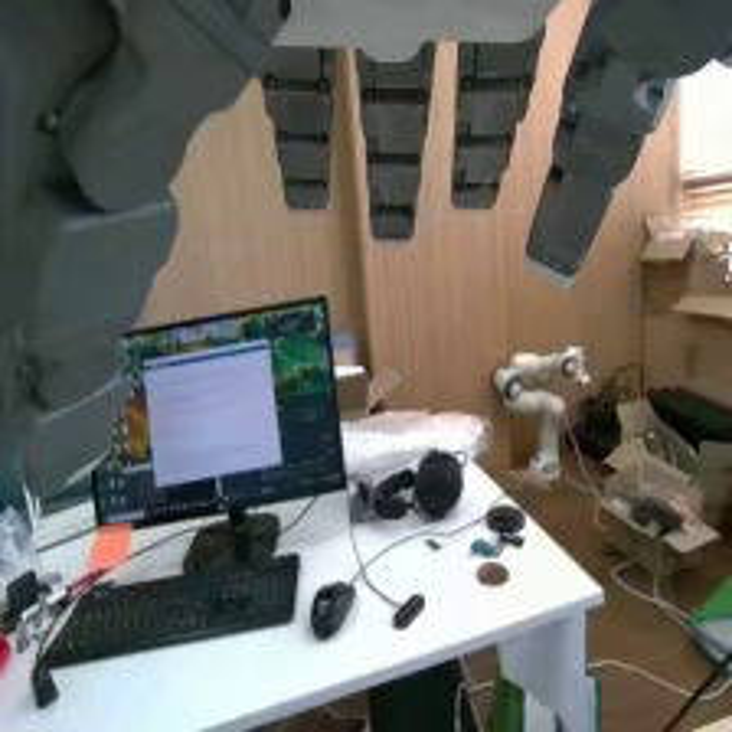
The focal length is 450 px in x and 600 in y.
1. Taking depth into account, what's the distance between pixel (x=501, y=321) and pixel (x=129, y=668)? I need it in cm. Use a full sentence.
The straight-line distance between pixel (x=501, y=321) and pixel (x=129, y=668) is 241 centimetres.
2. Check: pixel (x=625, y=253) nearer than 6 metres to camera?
yep
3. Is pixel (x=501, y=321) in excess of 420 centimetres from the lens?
nope
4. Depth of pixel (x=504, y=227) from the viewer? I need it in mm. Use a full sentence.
The camera is separated from pixel (x=504, y=227) by 2721 millimetres.
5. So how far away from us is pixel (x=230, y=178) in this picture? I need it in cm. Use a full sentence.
In camera coordinates, pixel (x=230, y=178) has a depth of 252 centimetres.
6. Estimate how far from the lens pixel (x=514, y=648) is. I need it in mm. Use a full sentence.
The camera sees pixel (x=514, y=648) at a depth of 775 millimetres.
